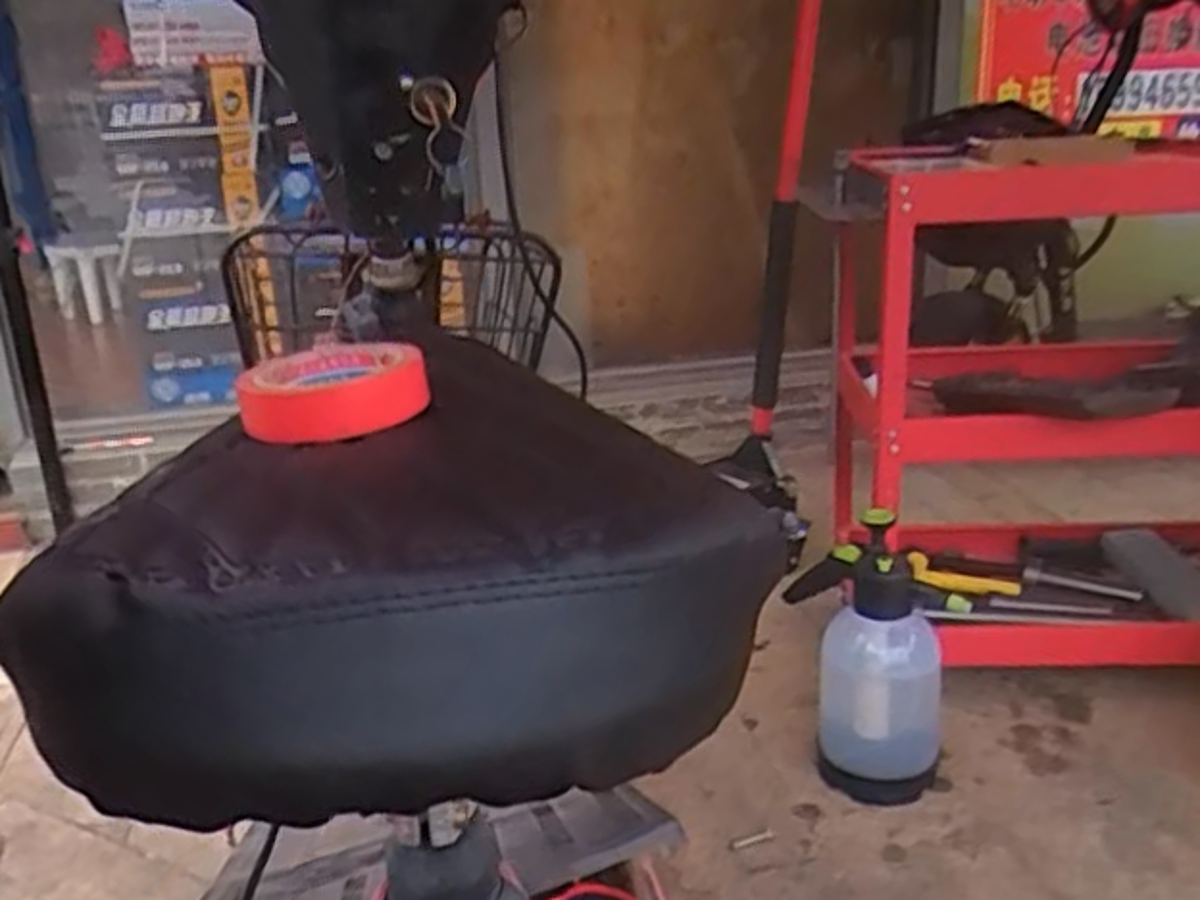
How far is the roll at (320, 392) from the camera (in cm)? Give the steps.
Endpoints: (237, 407), (427, 376)
Real size ≈ 5.9 cm
Size in the image = √((427 − 237)² + (407 − 376)²) = 193 px
Focal length ≈ 1080 px
Depth = focal length × real size / size in the image = 1080 × 5.9 / 193 = 33.0 cm
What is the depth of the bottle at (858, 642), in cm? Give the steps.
Endpoints: (862, 518), (919, 797)
Real size ≈ 34.9 cm
Size in the image = √((919 − 862)² + (797 − 518)²) = 285 px
Depth = focal length × real size / size in the image = 1080 × 34.9 / 285 = 132.3 cm
